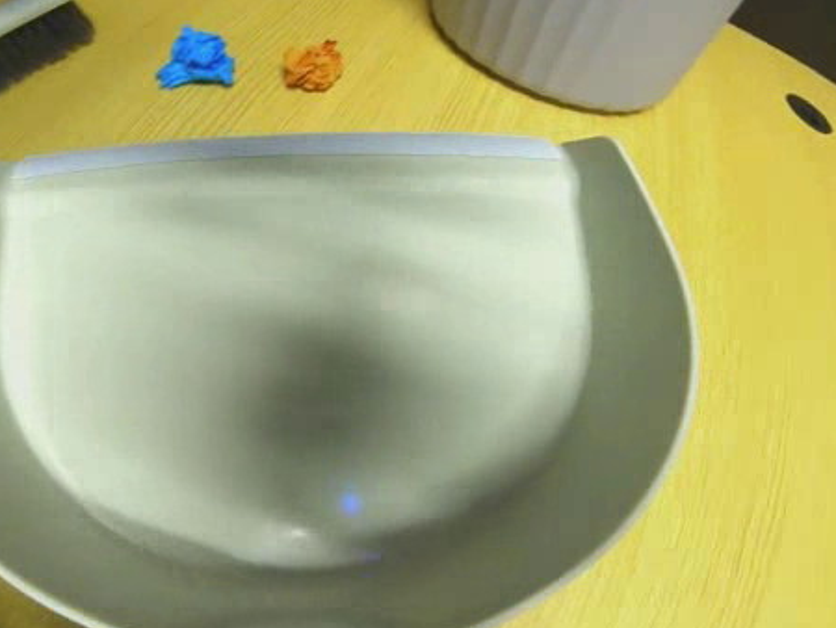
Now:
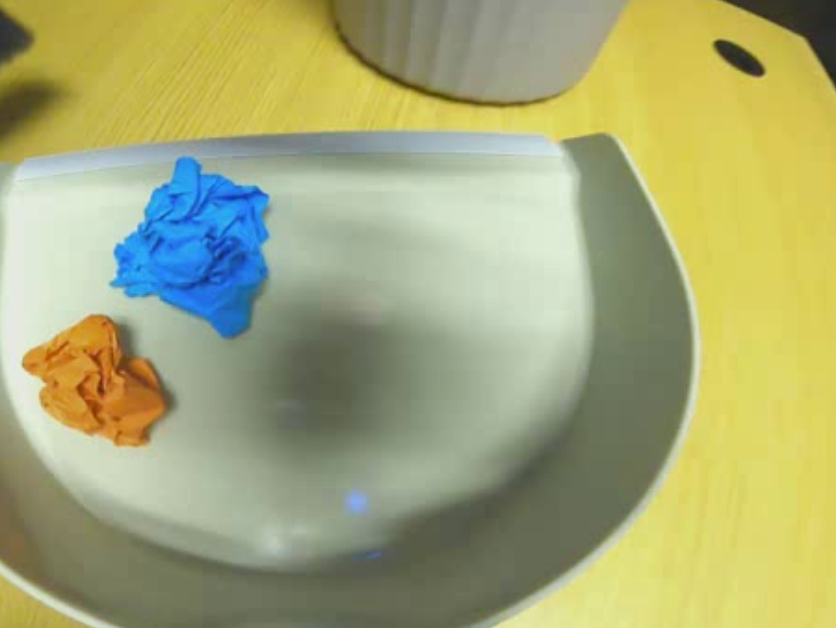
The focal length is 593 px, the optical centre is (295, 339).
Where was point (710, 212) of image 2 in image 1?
[771, 246]
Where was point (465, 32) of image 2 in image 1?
[564, 29]
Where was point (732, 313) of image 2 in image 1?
[785, 343]
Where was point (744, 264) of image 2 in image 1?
[798, 300]
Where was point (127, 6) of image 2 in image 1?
out of view
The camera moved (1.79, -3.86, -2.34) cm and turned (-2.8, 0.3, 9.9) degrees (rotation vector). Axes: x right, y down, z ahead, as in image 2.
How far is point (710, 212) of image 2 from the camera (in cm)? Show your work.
Match in image 1: (771, 246)
Lens distortion: too large to triangulate
Depth ≈ 29.6 cm
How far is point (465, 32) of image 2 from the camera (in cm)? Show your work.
Match in image 1: (564, 29)
Lens distortion: too large to triangulate
Depth ≈ 27.5 cm
